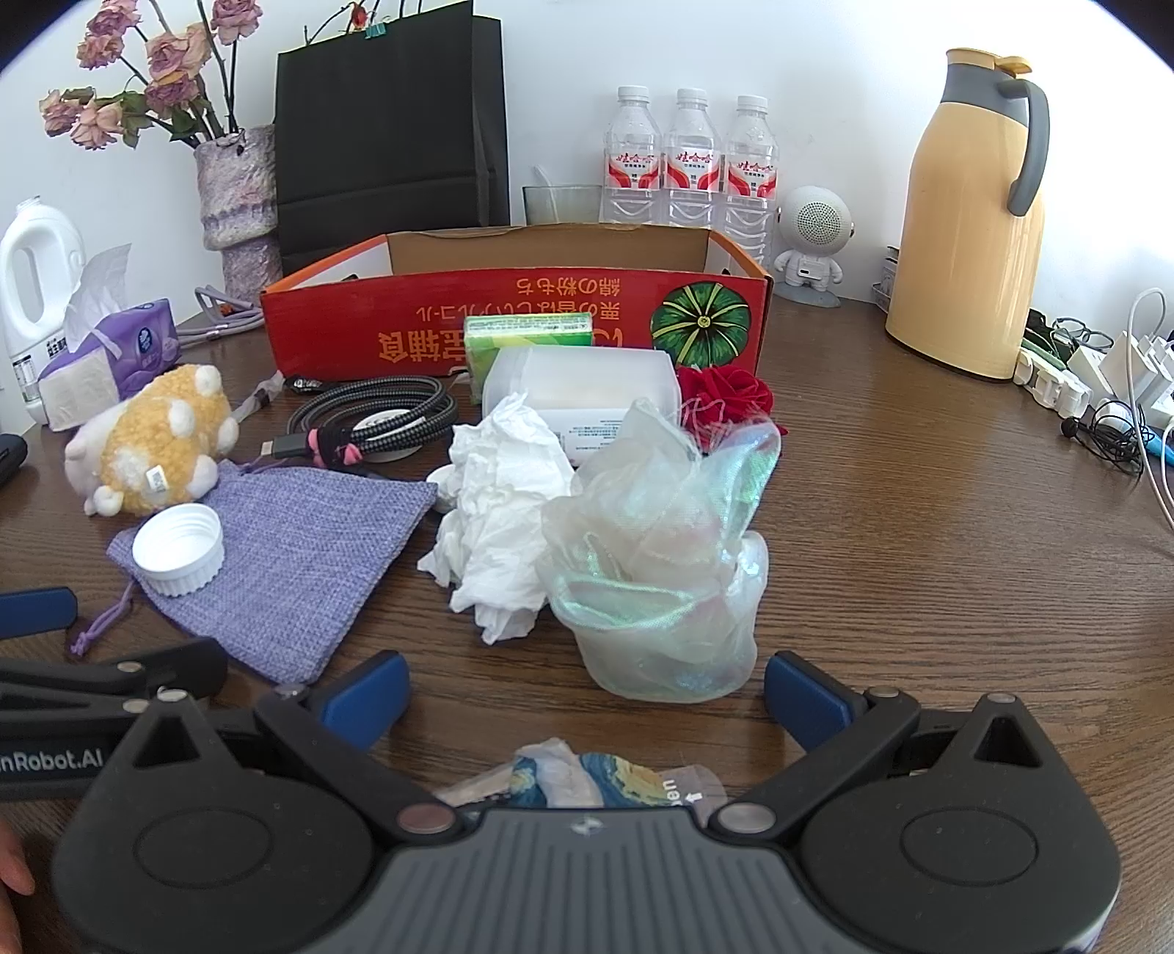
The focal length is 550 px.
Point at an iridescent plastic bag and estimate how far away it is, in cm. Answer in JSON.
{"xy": [654, 571], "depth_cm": 11.6}
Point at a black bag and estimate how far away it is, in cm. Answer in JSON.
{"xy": [393, 124], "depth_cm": 41.4}
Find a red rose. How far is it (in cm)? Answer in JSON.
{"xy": [723, 395], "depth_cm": 23.3}
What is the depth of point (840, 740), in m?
0.071
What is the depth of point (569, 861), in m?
0.050
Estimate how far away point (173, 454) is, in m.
0.188
